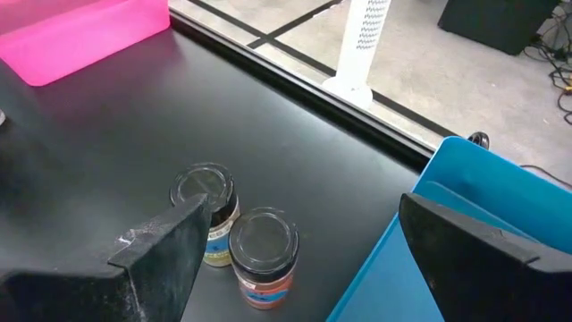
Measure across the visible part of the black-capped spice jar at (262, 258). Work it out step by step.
Physical size ≈ 3.9 cm
Edges: (231, 258), (297, 258)
Size in the image = 297 - 231 = 66 px
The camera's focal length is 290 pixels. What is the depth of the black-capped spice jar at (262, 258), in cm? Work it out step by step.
Distance from the camera = focal length * physical size / size in the image = 290 * 3.9 / 66 = 17.1 cm
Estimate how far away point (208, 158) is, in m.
0.34
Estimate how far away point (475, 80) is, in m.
1.85
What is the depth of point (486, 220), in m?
0.31
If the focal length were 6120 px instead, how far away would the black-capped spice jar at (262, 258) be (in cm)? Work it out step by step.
Distance from the camera = focal length * physical size / size in the image = 6120 * 3.9 / 66 = 361.6 cm
